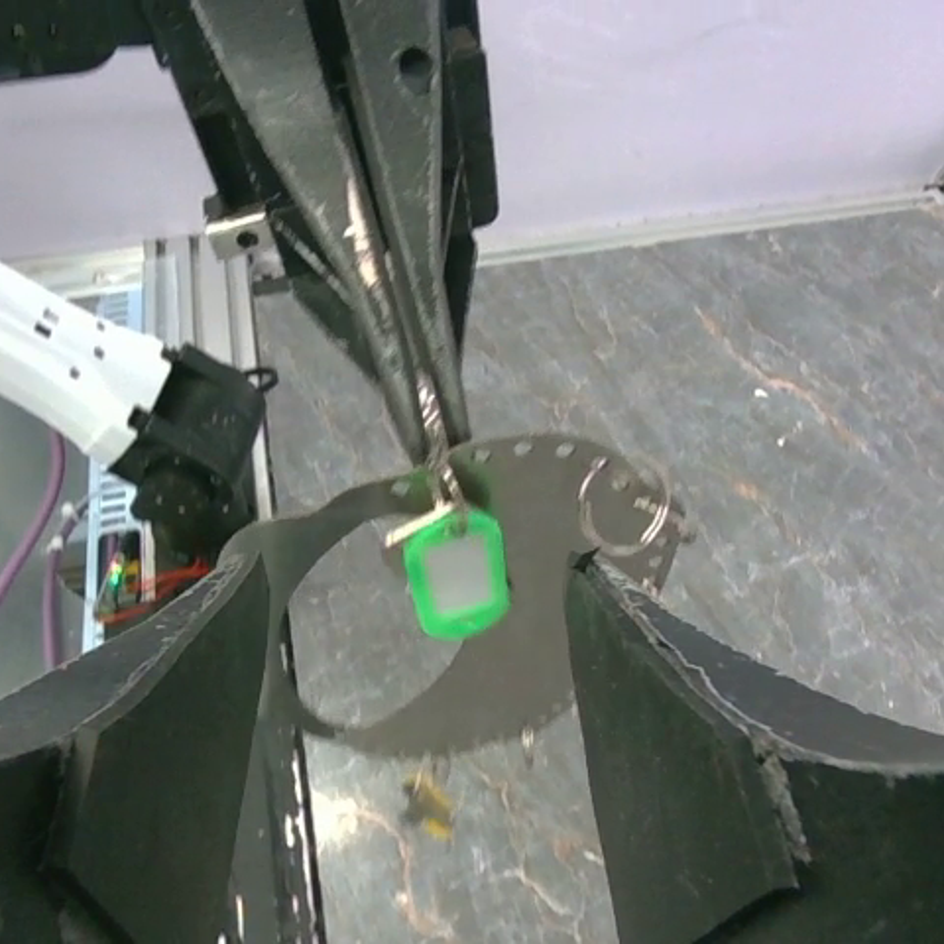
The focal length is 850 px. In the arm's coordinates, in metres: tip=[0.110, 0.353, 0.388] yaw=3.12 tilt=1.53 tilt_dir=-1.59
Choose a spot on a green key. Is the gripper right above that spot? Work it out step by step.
Green key: at (455, 551)
Spot straight below the gripper: (420, 926)
Offset right in the picture ≈ 0.009 m
Offset up in the picture ≈ 0.018 m
Picture right, in the arm's axes = (cos(yaw), sin(yaw)) = (cos(3.12), sin(3.12)) = (-1.000, 0.022)
Picture up, in the arm's axes = (-sin(yaw), cos(yaw)) = (-0.022, -1.000)
Move = offset right × picture right + offset up × picture up = 0.009 × (-1.000, 0.022) + 0.018 × (-0.022, -1.000) = (-0.009, -0.018) m
Goal = tip + move = (0.110, 0.353) + (-0.009, -0.018) = (0.101, 0.335) m
Distance to move = √((-0.009)² + (-0.018)²) = 0.02012 m
Lined up (within 0.02 m)? 0.02012 ≥ 0.02, so no
